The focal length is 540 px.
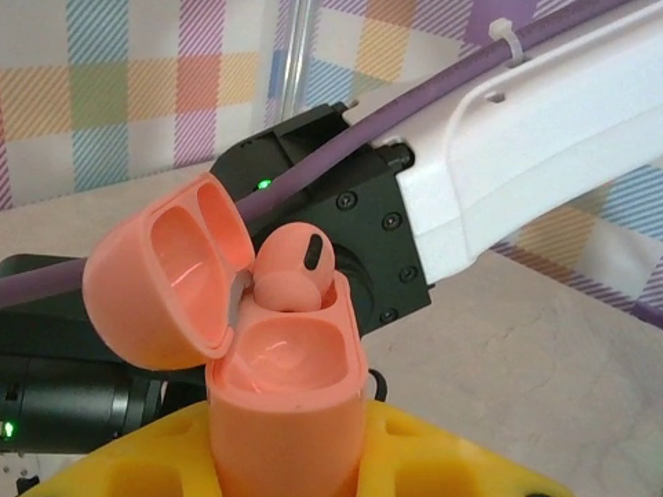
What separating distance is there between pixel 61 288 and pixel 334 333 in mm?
99

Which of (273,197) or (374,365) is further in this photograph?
(374,365)

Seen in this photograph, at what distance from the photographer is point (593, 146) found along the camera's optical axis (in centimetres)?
18.5

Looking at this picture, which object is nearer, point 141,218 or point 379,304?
point 141,218

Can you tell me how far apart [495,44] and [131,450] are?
0.17m

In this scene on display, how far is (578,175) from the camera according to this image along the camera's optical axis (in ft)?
0.62

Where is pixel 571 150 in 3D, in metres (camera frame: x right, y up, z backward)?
(0.078, 0.032, -0.182)

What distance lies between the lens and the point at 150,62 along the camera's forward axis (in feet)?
2.44

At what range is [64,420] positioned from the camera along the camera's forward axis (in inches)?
6.78

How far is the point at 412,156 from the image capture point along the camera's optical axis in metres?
0.16

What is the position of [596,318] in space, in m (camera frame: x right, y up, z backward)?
(0.319, -0.085, -0.682)

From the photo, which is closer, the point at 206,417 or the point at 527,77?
the point at 206,417

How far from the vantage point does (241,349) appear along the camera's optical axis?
0.07 metres

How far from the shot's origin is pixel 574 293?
0.73 meters

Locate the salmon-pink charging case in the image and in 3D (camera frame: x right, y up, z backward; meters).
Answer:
(273, 410), at (-0.007, -0.018, -0.061)

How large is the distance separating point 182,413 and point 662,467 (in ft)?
1.75

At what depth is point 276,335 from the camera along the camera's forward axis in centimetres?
7.8

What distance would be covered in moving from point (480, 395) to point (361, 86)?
0.59m
